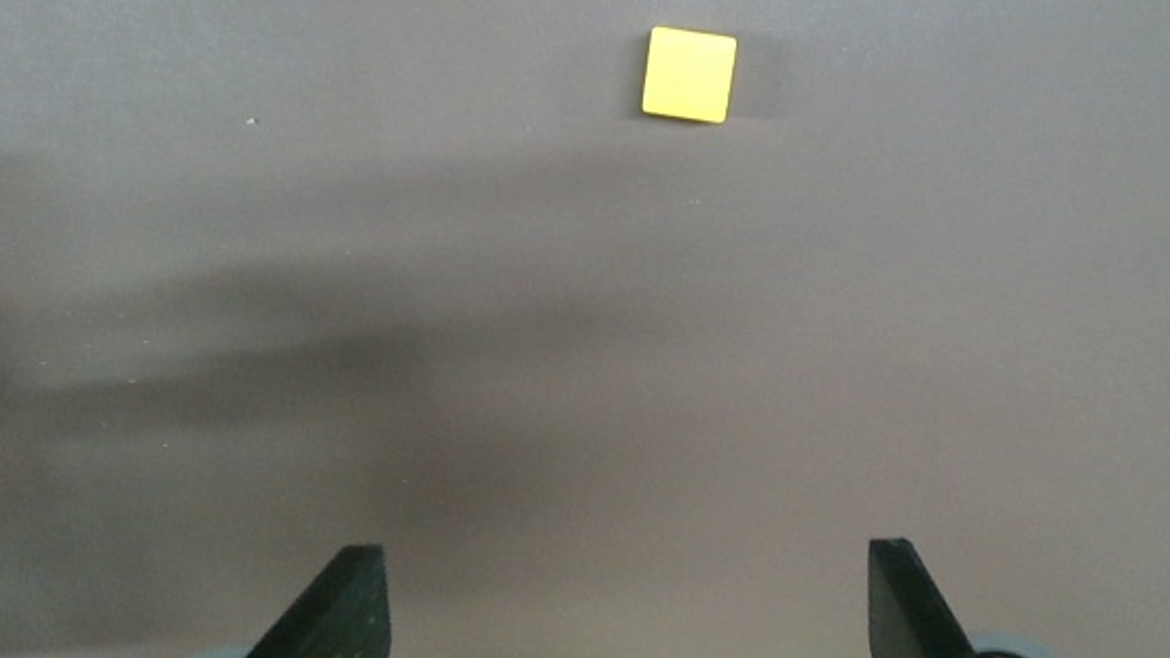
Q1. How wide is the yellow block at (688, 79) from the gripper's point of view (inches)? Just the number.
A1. 2.0

